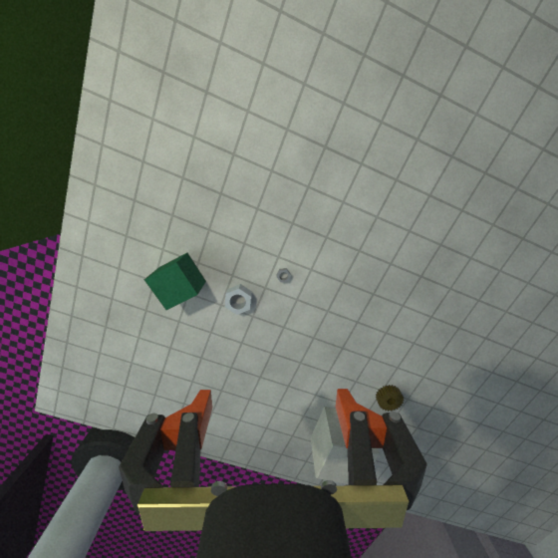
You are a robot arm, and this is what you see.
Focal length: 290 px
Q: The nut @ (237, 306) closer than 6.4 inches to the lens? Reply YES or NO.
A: NO
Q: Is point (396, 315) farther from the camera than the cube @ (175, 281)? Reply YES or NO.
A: YES
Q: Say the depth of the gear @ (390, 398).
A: It's 13.4 inches away.
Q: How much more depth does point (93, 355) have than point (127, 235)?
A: Roughly 1.9 inches farther from the camera.
